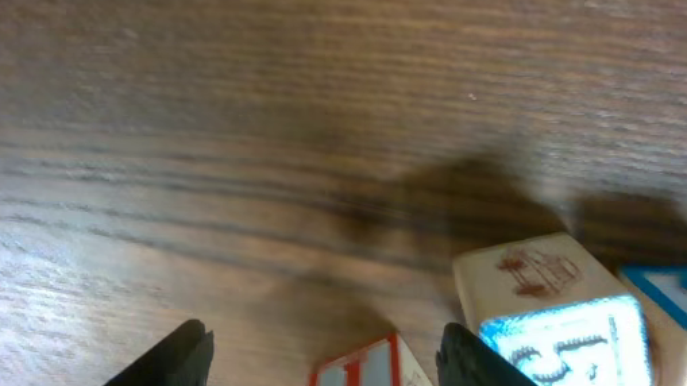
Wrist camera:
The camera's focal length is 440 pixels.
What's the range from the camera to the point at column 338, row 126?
That's 4.4in.

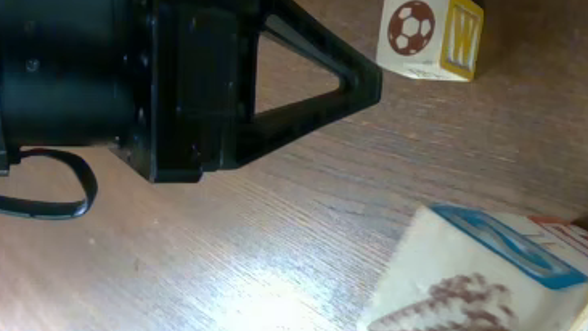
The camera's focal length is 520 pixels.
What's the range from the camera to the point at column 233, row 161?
That's 6.7in.

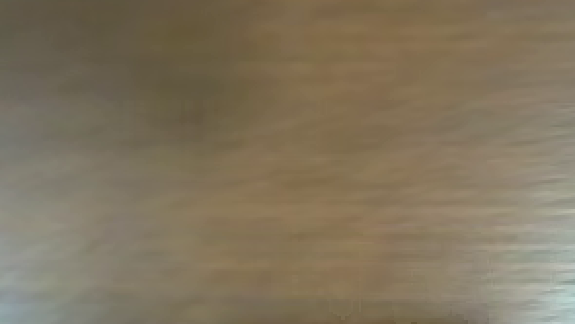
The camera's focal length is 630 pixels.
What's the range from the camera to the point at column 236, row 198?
That's 5.9in.

